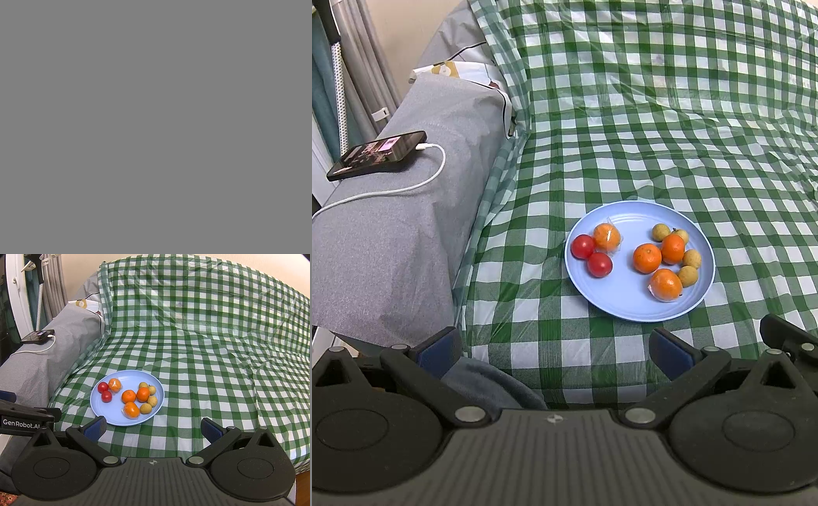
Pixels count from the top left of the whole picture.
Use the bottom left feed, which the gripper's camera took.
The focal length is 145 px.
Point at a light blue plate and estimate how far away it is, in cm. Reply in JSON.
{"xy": [116, 417], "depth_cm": 33.7}
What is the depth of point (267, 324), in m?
0.555
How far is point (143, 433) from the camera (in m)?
0.310
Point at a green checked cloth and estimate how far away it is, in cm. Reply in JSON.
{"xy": [203, 355], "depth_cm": 53.4}
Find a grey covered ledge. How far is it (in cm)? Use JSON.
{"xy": [38, 366], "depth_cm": 30.6}
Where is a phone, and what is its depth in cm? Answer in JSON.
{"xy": [37, 336], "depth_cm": 33.8}
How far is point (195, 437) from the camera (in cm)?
29.6
